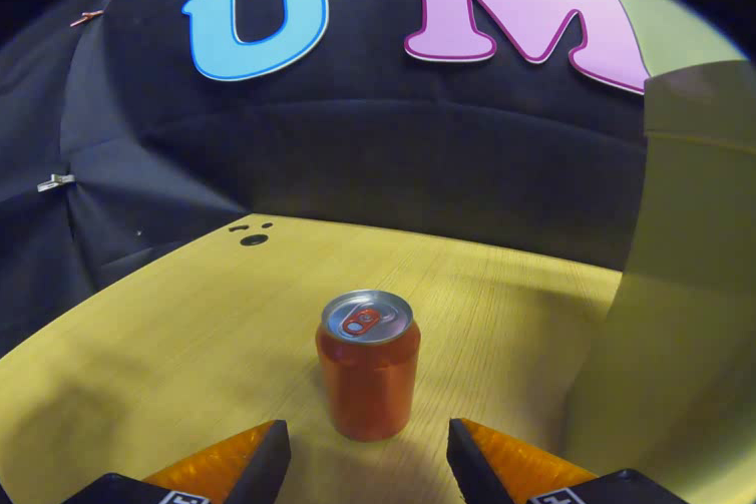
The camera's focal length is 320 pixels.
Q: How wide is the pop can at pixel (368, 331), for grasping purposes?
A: 5.6 centimetres
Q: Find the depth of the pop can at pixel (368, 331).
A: 17.5 centimetres
